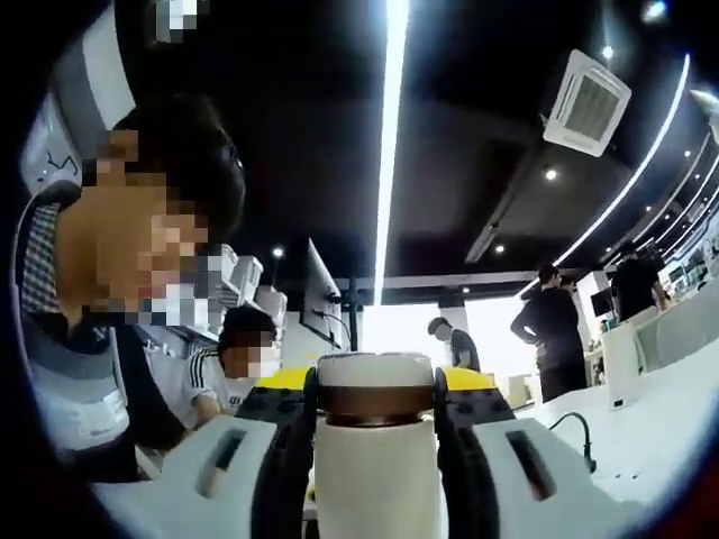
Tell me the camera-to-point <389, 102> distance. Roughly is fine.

5 feet

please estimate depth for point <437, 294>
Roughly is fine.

17 feet

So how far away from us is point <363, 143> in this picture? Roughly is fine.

7 feet

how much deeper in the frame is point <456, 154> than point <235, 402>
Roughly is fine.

5 feet

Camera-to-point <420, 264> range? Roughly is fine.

13 feet

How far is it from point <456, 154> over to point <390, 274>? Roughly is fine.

8 feet

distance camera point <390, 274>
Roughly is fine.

14 feet

